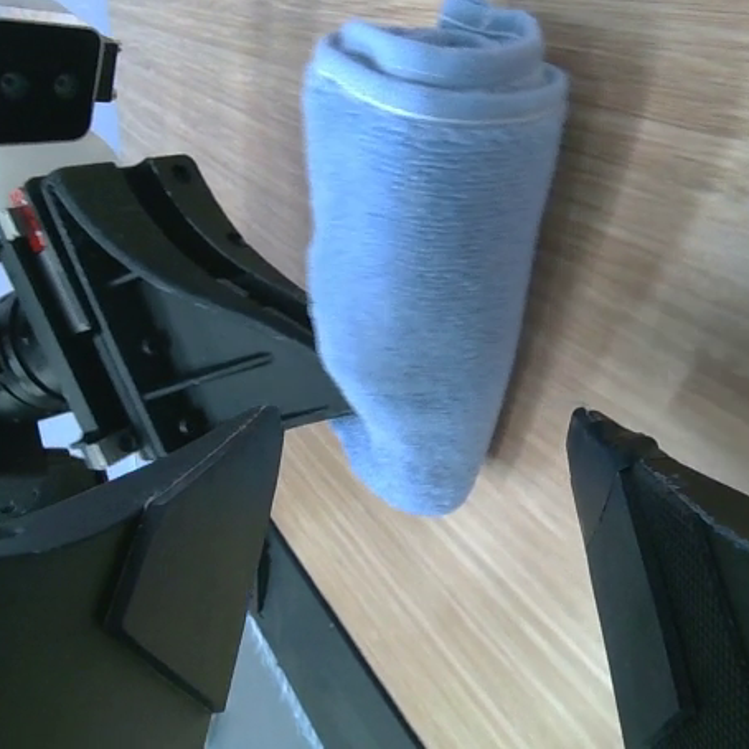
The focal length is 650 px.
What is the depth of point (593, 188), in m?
0.16
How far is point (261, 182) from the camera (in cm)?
32.8
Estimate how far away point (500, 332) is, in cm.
16.1
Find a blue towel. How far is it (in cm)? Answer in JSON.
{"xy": [436, 122], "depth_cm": 12.4}
